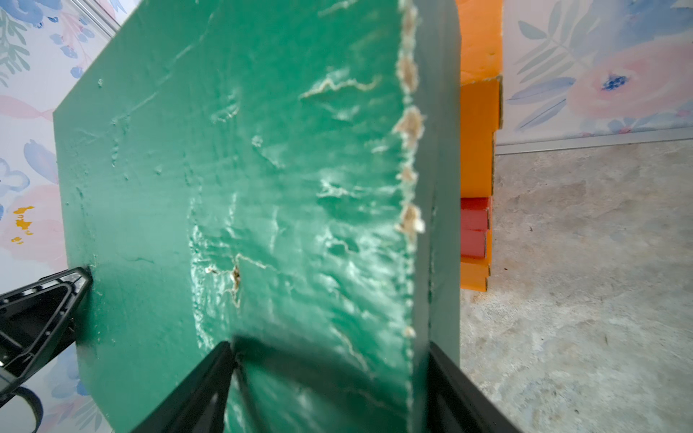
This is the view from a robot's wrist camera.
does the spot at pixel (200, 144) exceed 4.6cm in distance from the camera Yep
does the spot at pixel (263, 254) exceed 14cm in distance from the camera Nope
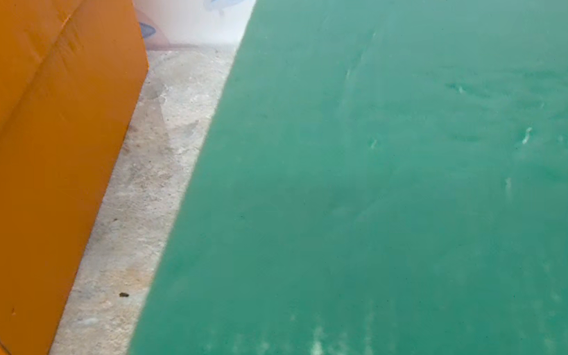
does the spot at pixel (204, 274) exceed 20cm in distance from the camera Nope
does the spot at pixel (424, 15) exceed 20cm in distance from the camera Nope
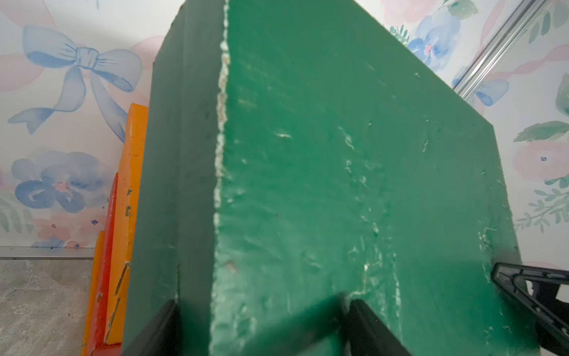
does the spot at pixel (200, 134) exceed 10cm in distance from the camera Nope
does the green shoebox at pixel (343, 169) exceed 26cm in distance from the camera Nope
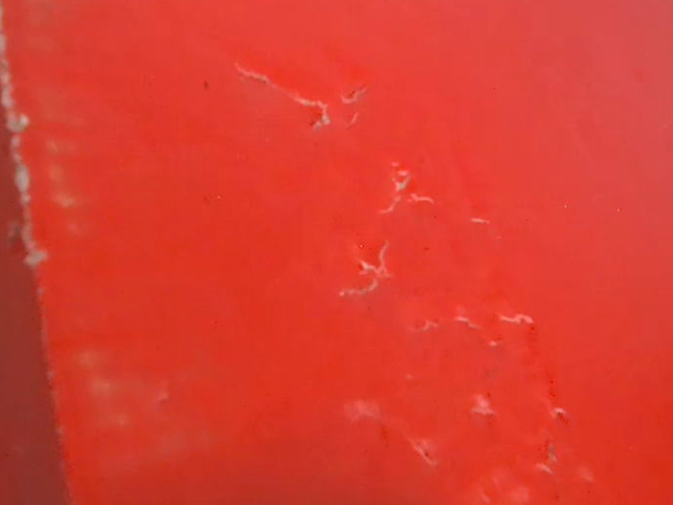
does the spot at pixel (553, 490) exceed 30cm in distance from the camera Nope
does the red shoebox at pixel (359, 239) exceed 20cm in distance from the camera Nope
